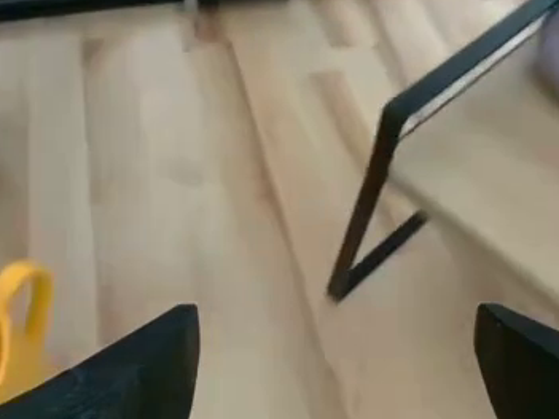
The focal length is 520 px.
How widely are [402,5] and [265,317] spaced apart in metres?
0.387

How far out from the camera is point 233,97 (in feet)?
1.535

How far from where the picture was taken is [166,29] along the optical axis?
1.706 feet

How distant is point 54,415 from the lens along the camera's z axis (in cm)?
6.0

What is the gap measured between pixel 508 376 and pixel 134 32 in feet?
1.656

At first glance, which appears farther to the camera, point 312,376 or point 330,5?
point 330,5

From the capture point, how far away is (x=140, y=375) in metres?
0.074

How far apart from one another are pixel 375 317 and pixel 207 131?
0.211 meters

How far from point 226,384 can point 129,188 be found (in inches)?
6.85

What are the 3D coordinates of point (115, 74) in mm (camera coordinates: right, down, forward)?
(-149, -123, 480)

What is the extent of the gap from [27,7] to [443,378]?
0.502 metres

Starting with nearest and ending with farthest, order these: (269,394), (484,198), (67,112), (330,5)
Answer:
(484,198), (269,394), (67,112), (330,5)

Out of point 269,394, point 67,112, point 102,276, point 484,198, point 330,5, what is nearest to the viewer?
point 484,198

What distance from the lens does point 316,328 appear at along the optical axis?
344mm

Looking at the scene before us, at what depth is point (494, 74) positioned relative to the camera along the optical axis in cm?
27.2

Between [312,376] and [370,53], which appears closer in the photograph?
[312,376]

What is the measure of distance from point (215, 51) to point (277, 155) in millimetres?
141

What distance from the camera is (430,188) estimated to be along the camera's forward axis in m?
0.229

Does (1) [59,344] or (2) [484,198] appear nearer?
(2) [484,198]

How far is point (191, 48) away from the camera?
0.504 m

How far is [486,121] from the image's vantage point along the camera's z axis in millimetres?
253

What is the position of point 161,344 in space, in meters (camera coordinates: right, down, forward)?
(-0.019, 0.022, 0.082)

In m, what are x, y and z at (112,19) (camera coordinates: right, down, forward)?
(-0.166, -0.188, 0.525)
